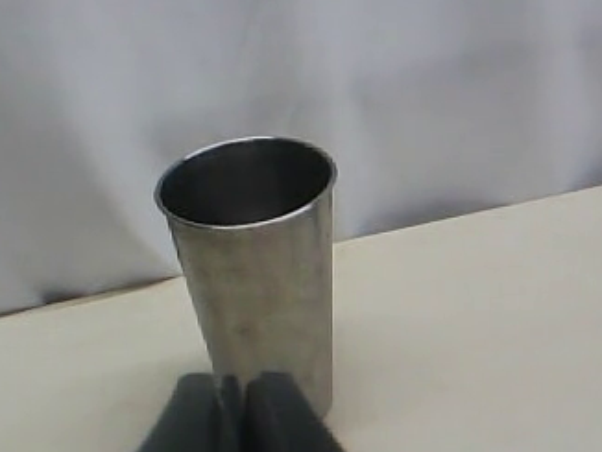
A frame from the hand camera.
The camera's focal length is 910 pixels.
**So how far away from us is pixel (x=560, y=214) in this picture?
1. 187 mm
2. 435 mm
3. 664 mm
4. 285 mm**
3. 664 mm

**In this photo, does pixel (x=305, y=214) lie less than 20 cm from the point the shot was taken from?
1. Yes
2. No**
2. No

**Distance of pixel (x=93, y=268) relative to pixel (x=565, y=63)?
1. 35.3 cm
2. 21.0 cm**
1. 35.3 cm

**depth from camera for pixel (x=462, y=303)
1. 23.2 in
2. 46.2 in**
1. 23.2 in

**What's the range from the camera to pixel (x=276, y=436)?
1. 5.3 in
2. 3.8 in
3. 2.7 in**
2. 3.8 in

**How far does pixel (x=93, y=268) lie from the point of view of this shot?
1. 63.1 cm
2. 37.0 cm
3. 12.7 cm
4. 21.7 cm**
1. 63.1 cm

